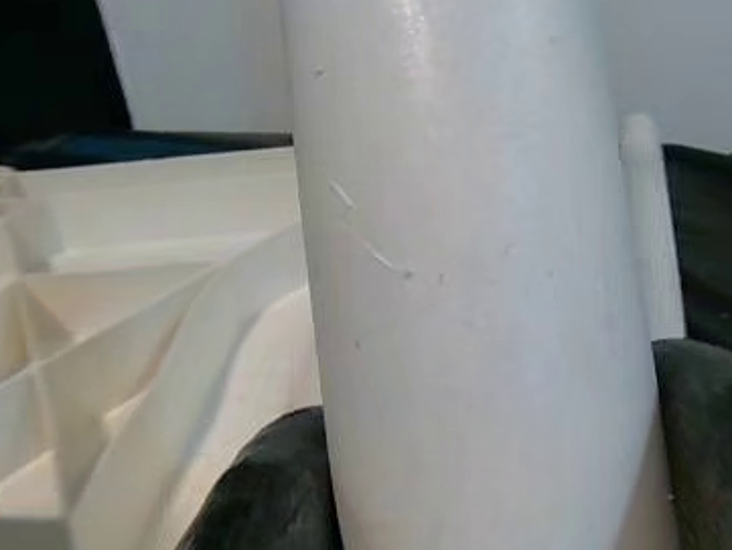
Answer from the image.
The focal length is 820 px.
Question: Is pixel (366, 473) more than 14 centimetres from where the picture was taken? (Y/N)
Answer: N

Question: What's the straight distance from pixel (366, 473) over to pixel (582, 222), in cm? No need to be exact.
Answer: 3 centimetres

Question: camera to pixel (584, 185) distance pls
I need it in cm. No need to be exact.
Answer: 7 centimetres

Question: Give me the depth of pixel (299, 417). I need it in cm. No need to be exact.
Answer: 8 centimetres

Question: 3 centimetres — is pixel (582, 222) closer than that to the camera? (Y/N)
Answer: N

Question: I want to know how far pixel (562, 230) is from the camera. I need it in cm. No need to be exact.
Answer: 7 centimetres

